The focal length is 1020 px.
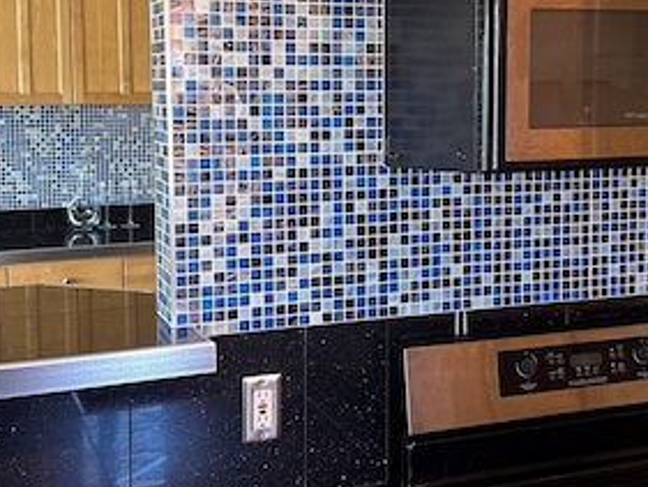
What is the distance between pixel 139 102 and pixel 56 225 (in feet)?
2.23

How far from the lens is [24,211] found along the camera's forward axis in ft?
15.0

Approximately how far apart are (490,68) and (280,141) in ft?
1.40

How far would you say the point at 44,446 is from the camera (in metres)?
1.73

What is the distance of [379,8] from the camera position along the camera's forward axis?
179 centimetres

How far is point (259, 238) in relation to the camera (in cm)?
177

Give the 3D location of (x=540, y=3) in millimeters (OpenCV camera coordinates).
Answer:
(326, -360, 1497)

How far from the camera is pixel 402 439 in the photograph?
6.07 feet

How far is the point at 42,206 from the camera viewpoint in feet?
15.1

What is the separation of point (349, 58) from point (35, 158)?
121 inches

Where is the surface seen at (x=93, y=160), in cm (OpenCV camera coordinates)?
(-105, -38, 467)

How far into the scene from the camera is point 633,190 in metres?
2.03

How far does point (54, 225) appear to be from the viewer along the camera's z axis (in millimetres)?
4631

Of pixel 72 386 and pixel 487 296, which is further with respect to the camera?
pixel 487 296

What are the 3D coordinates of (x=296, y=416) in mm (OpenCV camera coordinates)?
(-48, 306, 1842)

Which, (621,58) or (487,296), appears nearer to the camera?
(621,58)

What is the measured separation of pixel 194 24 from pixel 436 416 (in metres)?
0.81

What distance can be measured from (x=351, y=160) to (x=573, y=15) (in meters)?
0.48

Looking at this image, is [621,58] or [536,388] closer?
[621,58]

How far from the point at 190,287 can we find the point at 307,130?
0.34 m

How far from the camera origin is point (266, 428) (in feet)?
5.96
